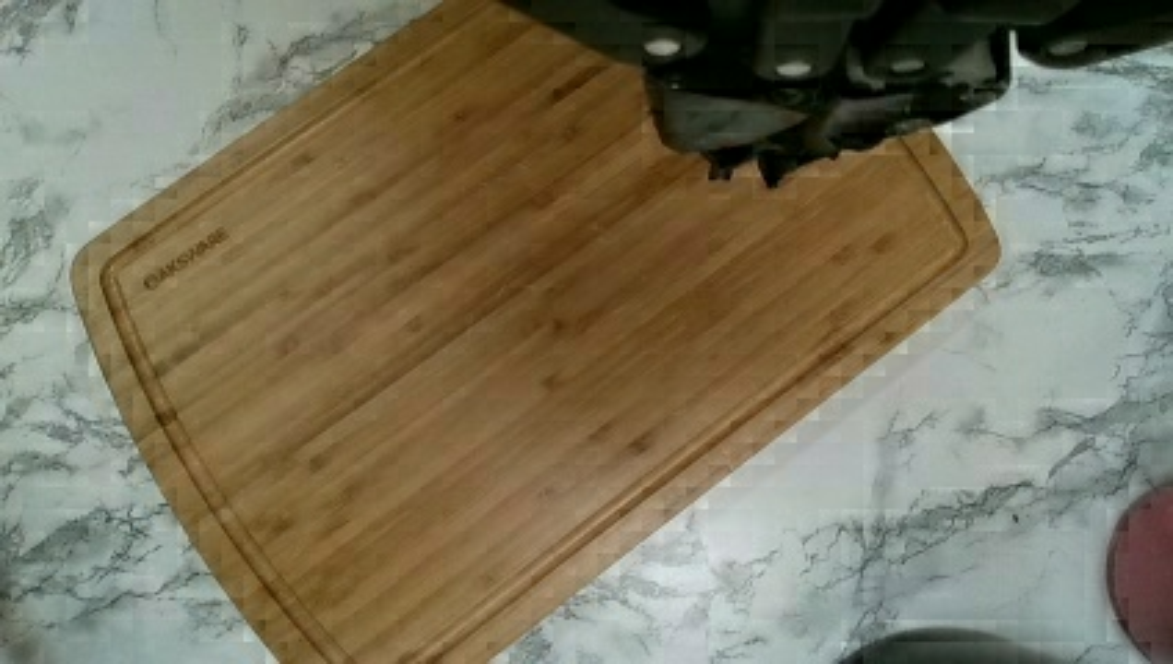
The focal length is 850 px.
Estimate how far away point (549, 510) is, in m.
0.412
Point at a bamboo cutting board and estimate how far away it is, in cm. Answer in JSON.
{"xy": [527, 361], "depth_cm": 42.7}
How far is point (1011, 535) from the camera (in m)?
0.424
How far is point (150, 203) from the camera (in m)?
0.458
